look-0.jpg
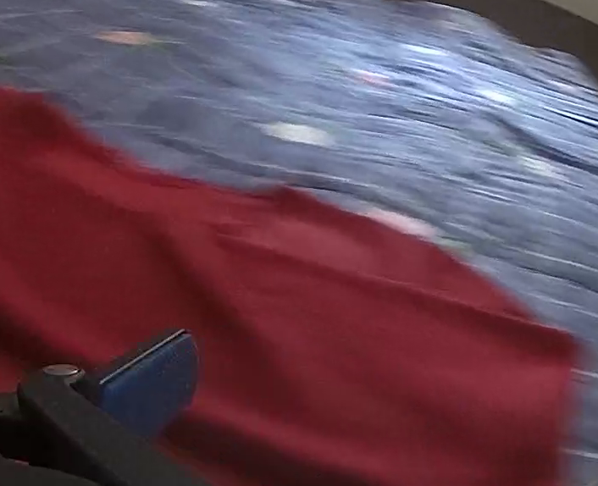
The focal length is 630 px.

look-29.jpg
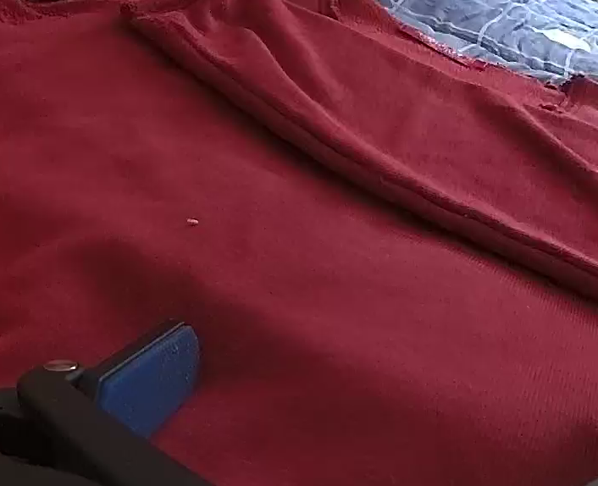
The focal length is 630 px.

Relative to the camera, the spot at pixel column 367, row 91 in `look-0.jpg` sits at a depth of 66.7 centimetres.
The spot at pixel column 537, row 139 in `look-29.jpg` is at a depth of 26.3 centimetres.
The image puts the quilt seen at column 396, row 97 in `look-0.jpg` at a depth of 66.4 centimetres.
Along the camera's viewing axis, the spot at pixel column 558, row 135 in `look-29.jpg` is 28.5 centimetres out.
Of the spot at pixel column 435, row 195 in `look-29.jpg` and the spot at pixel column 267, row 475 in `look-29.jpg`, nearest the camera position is the spot at pixel column 267, row 475 in `look-29.jpg`.
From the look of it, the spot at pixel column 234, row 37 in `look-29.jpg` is 27.2 centimetres from the camera.
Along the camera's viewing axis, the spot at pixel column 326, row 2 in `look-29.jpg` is 34.8 centimetres out.
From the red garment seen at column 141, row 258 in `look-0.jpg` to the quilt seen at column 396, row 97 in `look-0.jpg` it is 44.6 centimetres.
